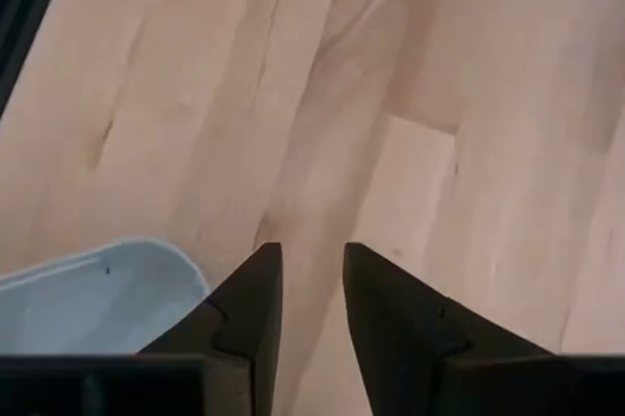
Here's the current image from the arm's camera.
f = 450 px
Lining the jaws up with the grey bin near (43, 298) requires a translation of 131 mm to the left and 80 mm down.
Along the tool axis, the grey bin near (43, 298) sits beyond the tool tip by 98 mm.
